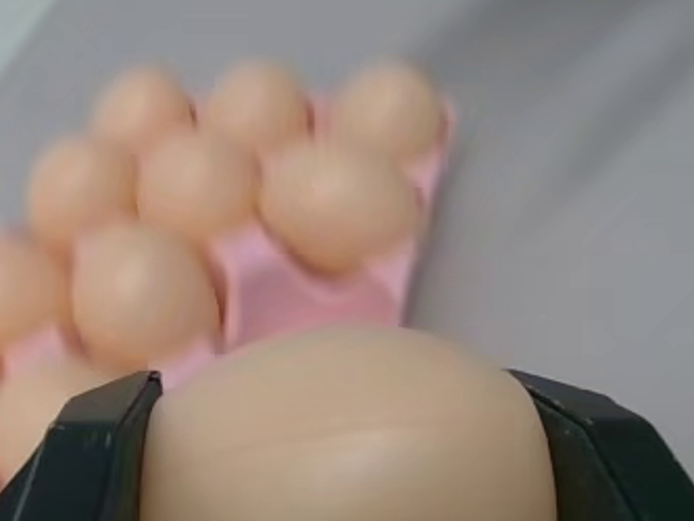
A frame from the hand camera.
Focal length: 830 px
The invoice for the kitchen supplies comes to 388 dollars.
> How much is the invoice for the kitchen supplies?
388 dollars
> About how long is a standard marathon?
About 42.2 kilometres
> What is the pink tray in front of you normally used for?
Holding and protecting eggs
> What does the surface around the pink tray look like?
It is a plain, smooth-looking grey surface with some soft shadows.
> pixel 53,42 further from lens than pixel 178,469
yes
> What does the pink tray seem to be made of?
It seems to be made of moulded pulp or plastic.
